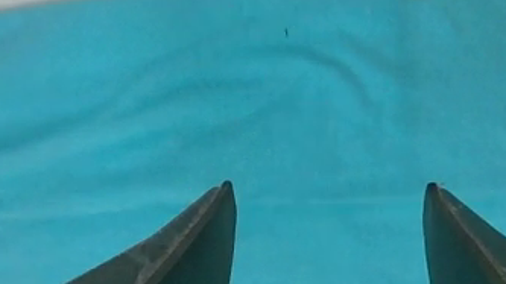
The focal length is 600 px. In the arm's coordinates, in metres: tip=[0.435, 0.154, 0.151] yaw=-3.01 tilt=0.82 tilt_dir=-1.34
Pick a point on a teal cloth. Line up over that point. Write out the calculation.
Teal cloth: pixel (28, 140)
Going straight down, the gripper lands at: (357, 148)
Gap right in the image ≈ -0.163 m
Gap up in the image ≈ 0.003 m
Image right, in the arm's axes = (cos(yaw), sin(yaw)) = (cos(-3.01), sin(-3.01)) = (-0.991, -0.131)
Image up, in the arm's axes = (-sin(yaw), cos(yaw)) = (0.131, -0.991)
Move = gap right × image right + gap up × image up = -0.163 × (-0.991, -0.131) + 0.003 × (0.131, -0.991) = (0.162, 0.018) m
Target = tip + move = (0.435, 0.154) + (0.162, 0.018) = (0.597, 0.172) m
Length of the move = √(0.162² + 0.018²) = 0.163 m
Lined up before moving (within 0.02 m)? 0.163 ≥ 0.02, so no
